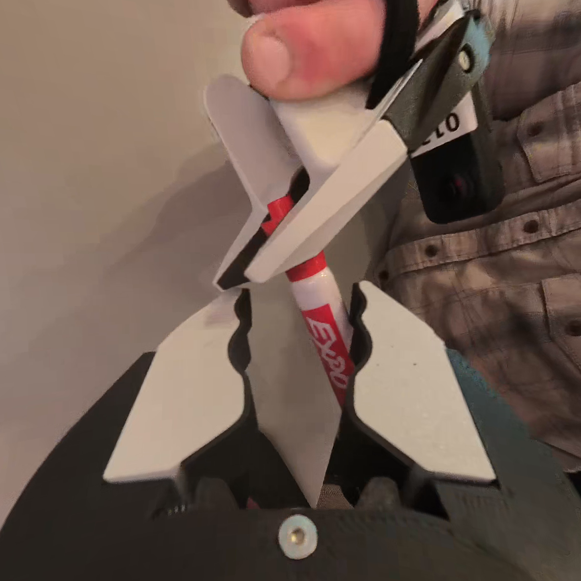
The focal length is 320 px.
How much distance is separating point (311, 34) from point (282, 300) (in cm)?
27.1

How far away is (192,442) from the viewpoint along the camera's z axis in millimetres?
65

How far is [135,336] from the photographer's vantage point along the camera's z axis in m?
0.28

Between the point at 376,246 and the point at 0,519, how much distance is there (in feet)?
1.43

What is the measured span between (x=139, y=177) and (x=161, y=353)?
254 mm

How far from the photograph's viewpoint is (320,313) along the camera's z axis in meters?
0.12

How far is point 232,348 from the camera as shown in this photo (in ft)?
0.30

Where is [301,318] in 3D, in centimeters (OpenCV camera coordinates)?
(1.2, 3.3, 35.9)

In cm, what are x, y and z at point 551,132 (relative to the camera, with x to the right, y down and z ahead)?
(25.5, -15.3, 32.0)

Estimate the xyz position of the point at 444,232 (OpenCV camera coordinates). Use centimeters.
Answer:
(17.2, -6.3, 35.9)

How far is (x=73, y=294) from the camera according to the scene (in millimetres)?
263

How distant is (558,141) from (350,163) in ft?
1.10

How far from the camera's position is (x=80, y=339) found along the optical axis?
0.858ft

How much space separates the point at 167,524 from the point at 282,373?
0.979 ft

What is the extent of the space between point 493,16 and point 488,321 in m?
0.30

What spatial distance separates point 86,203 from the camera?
0.901ft

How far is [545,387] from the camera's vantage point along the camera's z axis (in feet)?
0.90

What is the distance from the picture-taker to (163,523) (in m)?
0.05
